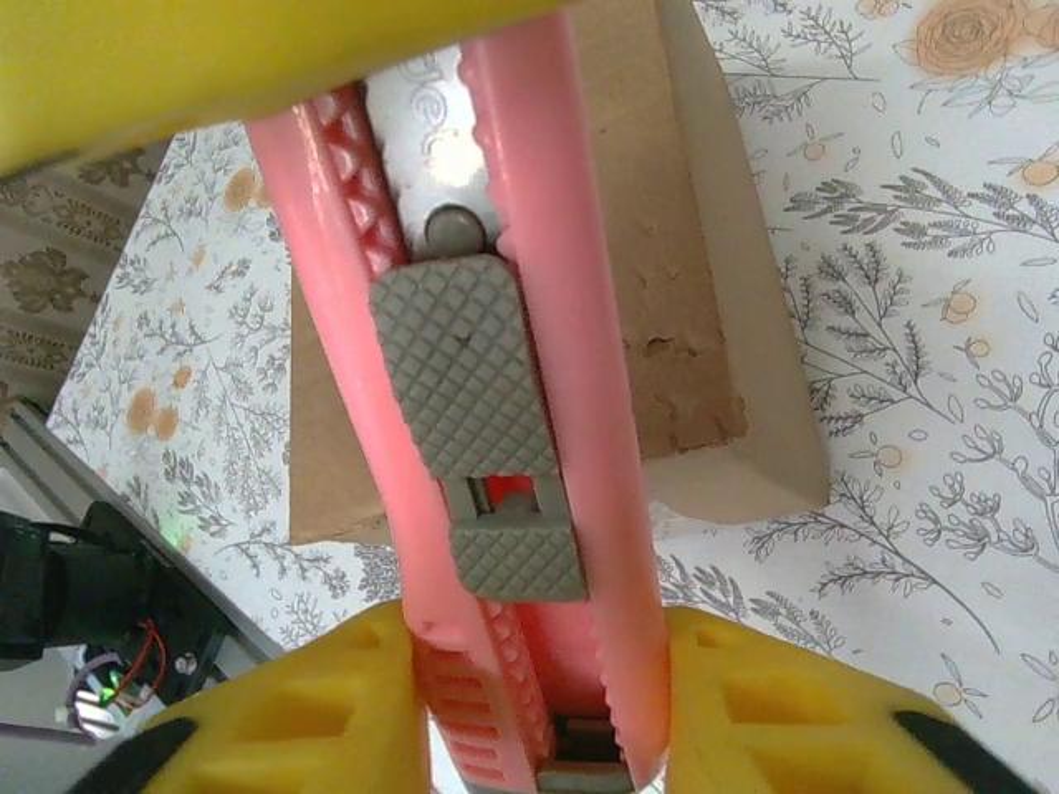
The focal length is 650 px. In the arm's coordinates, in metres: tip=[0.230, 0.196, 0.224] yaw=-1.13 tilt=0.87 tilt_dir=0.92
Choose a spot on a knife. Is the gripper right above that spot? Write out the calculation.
Knife: pixel (497, 414)
Spot straight below the gripper: (542, 642)
Error right in the picture ≈ 0.012 m, after correcting for the viewing angle (in raw pixels, the point is left of the landing spot)
Error up in the picture ≈ 0.024 m
Picture right, in the arm's axes = (cos(yaw), sin(yaw)) = (cos(-1.13), sin(-1.13)) = (0.427, -0.904)
Picture up, in the arm's axes = (-sin(yaw), cos(yaw)) = (0.904, 0.427)
Move = error right * picture right + error up * picture up = 0.012 * (0.427, -0.904) + 0.024 * (0.904, 0.427) = (0.027, -0.001) m
Target = tip + move = (0.230, 0.196) + (0.027, -0.001) = (0.257, 0.195) m
Distance to move = sqrt(0.027^2 + (-0.001)^2) = 0.027 m
Lined up (within 0.02 m)? 0.027 >= 0.02, so no
